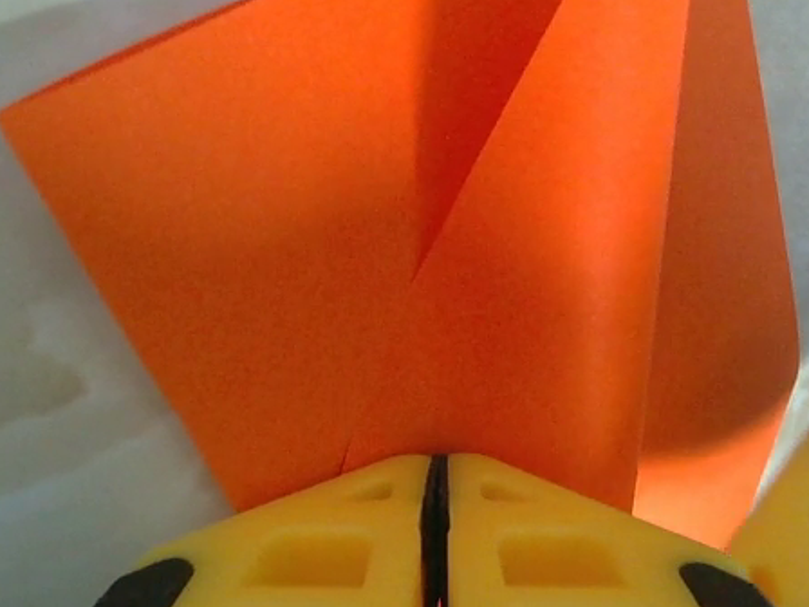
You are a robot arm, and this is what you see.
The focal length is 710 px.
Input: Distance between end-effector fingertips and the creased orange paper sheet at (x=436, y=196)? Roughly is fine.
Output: It's 4 centimeters.
